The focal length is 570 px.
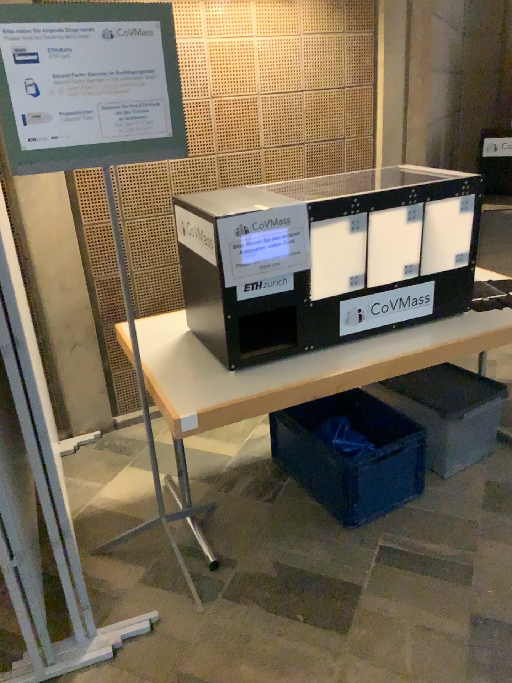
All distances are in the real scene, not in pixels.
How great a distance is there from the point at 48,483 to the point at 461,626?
1.33 metres

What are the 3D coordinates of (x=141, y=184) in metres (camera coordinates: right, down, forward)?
(-0.54, -0.71, 2.70)

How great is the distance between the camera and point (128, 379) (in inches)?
120

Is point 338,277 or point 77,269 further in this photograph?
point 77,269

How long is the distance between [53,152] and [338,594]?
164 cm

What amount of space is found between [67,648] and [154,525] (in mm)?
539

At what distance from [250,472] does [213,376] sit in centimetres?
90

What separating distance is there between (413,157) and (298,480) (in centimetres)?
336

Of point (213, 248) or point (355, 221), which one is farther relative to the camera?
point (355, 221)

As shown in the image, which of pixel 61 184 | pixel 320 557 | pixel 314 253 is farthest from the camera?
pixel 61 184

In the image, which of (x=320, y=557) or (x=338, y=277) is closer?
(x=338, y=277)

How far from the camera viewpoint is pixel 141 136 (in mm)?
1628

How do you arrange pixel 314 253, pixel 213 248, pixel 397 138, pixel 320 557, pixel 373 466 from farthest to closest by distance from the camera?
pixel 397 138, pixel 373 466, pixel 320 557, pixel 314 253, pixel 213 248

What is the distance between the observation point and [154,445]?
2.55 meters

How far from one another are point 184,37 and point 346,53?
0.90m

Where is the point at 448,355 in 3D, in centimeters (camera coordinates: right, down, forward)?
(70, 8, 205)

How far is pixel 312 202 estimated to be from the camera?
1.79m

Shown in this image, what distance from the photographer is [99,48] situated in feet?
4.92

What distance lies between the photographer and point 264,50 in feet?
9.00

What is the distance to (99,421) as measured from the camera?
299 centimetres

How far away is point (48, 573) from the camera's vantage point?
202cm

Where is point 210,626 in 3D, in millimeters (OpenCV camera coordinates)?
(-142, 941, 1826)

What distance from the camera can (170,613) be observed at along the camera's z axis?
1.89 m
